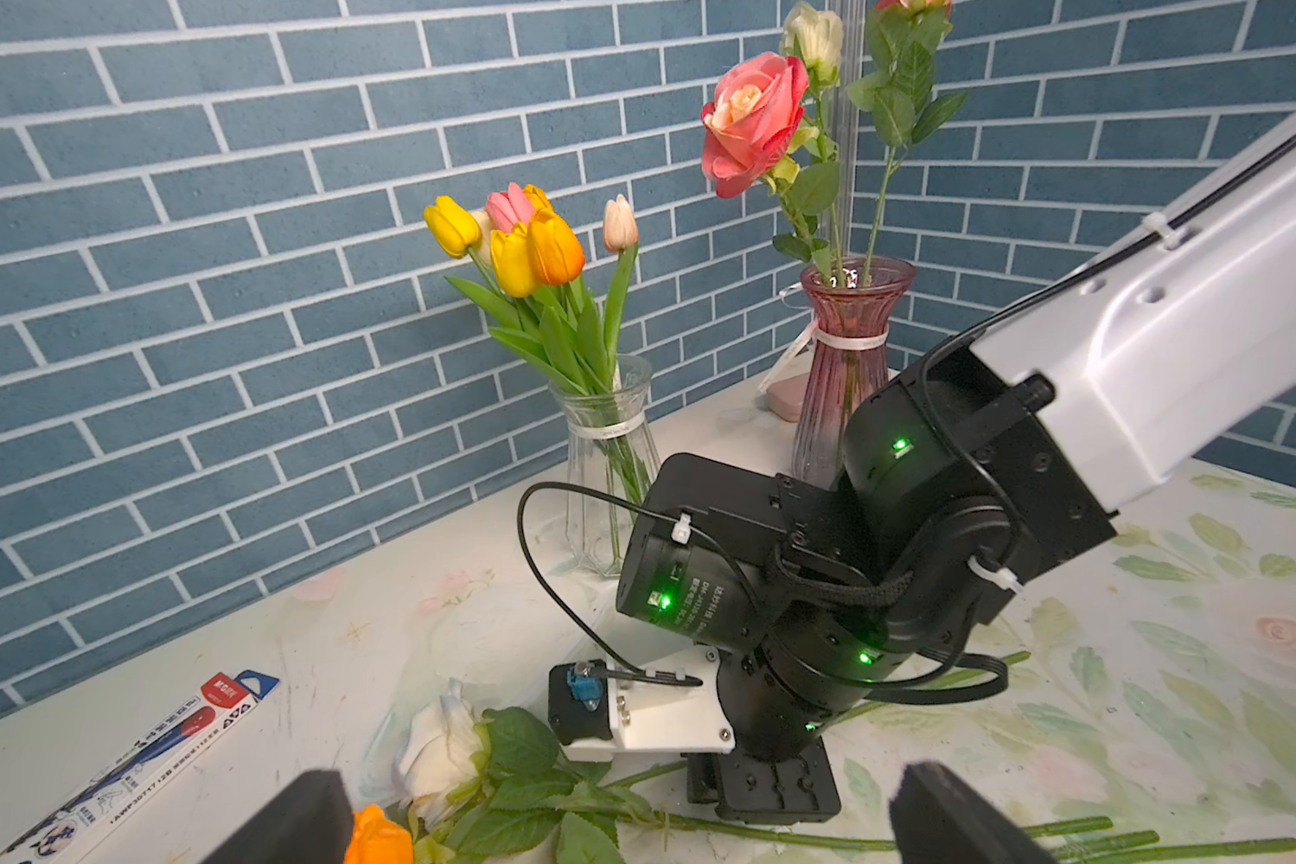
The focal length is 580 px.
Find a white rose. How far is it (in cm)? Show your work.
Location: (433, 765)
Edges: (410, 728), (475, 777)
Apparent span = sqrt((475 - 410)^2 + (777 - 728)^2) = 81 px
Actual span: about 5.1 cm
Depth = focal length * actual span / apparent span = 580 * 5.1 / 81 = 36.5 cm
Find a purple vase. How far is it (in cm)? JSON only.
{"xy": [854, 311], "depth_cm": 51.7}
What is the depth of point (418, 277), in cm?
60.5
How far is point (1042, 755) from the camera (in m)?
0.369
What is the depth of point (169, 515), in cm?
55.3
